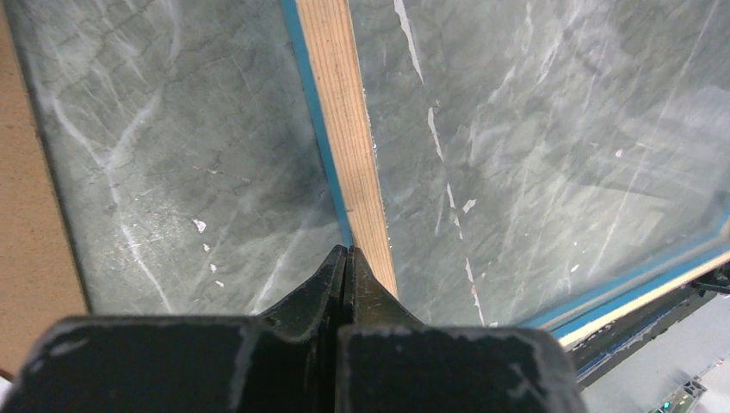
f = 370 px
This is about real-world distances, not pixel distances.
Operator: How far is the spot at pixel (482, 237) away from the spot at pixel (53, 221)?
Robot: Approximately 19.1 centimetres
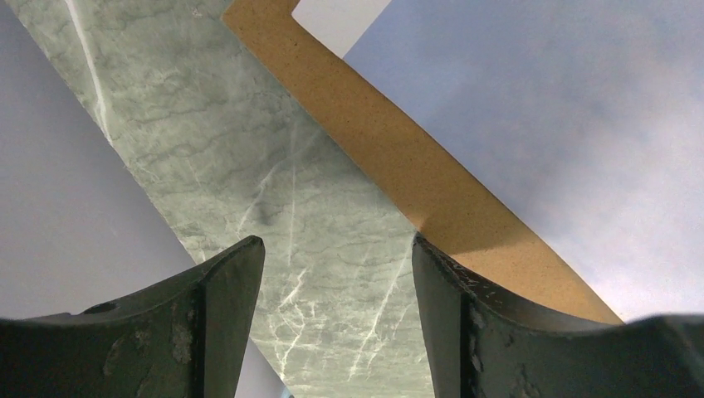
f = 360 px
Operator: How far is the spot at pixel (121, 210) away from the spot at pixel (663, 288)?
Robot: Approximately 23.1 centimetres
